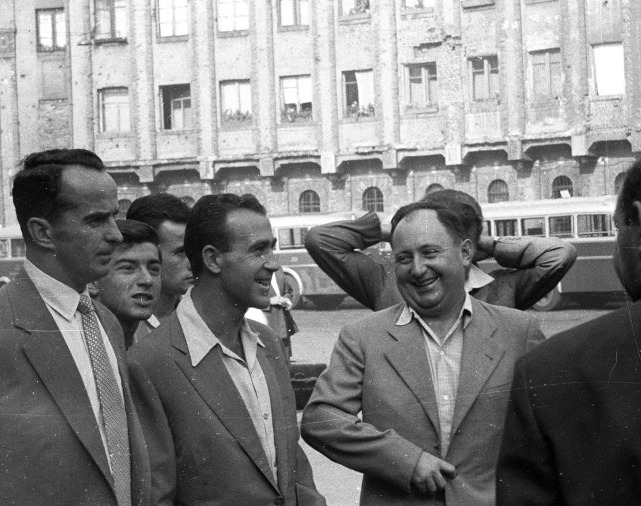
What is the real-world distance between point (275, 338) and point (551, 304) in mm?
1589

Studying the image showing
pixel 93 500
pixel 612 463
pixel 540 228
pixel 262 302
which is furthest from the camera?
pixel 540 228

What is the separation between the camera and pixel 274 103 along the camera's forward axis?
14.1 feet

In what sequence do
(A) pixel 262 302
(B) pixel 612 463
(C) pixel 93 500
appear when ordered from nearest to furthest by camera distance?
1. (B) pixel 612 463
2. (C) pixel 93 500
3. (A) pixel 262 302

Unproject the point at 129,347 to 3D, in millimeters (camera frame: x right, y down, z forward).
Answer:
(-551, 273, 3266)

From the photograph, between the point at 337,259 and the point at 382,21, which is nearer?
the point at 337,259

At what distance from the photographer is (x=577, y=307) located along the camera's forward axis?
406 centimetres

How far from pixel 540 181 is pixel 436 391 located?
1.40m

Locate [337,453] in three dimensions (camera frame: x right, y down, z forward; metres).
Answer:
(0.04, 0.53, 2.97)

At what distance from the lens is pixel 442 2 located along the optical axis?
13.7ft

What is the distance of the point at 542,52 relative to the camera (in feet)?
13.4

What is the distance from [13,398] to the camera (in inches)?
95.8

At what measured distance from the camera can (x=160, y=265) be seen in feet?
11.9

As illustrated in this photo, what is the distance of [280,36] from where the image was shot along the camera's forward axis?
14.1 ft

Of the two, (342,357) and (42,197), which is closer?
(42,197)

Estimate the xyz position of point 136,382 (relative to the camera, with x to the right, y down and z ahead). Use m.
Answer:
(-0.46, 0.32, 2.82)

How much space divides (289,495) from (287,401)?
256mm

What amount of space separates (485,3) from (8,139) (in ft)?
5.88

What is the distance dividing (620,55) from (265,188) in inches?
54.6

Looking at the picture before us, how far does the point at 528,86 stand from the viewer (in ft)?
13.5

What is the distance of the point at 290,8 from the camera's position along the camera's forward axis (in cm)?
424

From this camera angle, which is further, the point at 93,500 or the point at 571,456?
the point at 93,500

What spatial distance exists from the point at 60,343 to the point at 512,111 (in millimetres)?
2164
